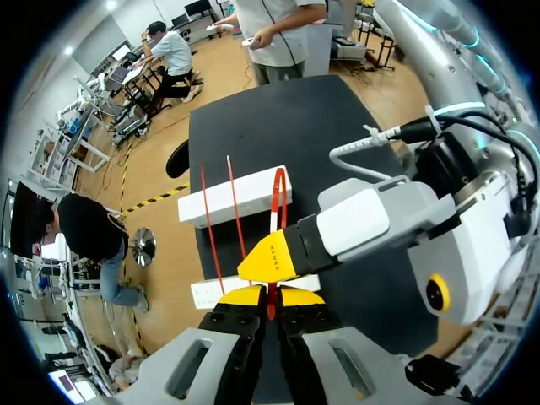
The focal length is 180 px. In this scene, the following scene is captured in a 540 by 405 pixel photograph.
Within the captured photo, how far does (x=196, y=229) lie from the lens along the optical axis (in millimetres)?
502

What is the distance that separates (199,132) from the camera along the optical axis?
1.974 feet

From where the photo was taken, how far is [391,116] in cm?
141.3

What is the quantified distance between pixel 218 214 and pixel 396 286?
52.8 cm

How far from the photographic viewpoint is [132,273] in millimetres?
1310

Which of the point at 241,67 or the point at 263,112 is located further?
the point at 241,67

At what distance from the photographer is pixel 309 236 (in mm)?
85

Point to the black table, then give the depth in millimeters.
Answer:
[278, 126], 562 millimeters

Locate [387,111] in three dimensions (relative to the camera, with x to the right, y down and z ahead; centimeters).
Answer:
(122.9, -104.7, 143.7)

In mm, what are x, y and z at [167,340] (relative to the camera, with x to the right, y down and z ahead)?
(-1003, 1244, 1109)

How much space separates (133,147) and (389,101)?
10.665ft

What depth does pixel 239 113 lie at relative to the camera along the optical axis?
1.968 ft

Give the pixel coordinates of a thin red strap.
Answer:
[276,197]

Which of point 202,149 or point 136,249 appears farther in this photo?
point 136,249

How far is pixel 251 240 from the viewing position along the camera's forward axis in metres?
0.473

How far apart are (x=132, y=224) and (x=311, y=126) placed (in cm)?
190.6

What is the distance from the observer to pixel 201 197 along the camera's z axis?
1.318 ft

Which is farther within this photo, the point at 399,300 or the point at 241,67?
the point at 241,67

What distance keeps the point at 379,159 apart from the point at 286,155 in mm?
305
